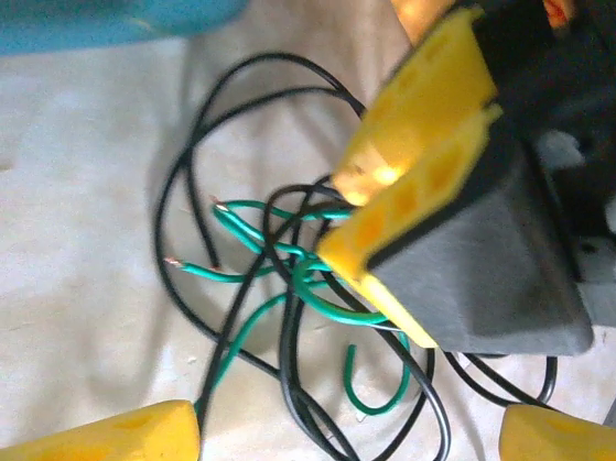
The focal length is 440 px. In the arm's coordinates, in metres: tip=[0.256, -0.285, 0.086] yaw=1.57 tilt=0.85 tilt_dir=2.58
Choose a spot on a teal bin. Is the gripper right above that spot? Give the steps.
Teal bin: pixel (33, 24)
Spot straight below the gripper: (242, 403)
Error right in the image ≈ -0.075 m
Error up in the image ≈ 0.105 m
Image right, in the arm's axes = (cos(yaw), sin(yaw)) = (cos(1.57), sin(1.57)) = (0.001, 1.000)
Image up, in the arm's axes = (-sin(yaw), cos(yaw)) = (-1.000, 0.001)
Move = error right · image right + error up · image up = -0.075 · (0.001, 1.000) + 0.105 · (-1.000, 0.001) = (-0.105, -0.075) m
New position = tip + move = (0.256, -0.285) + (-0.105, -0.075) = (0.151, -0.360) m
Distance to move = √((-0.105)² + (-0.075)²) = 0.129 m
Lined up (within 0.02 m)? 0.129 ≥ 0.02, so no
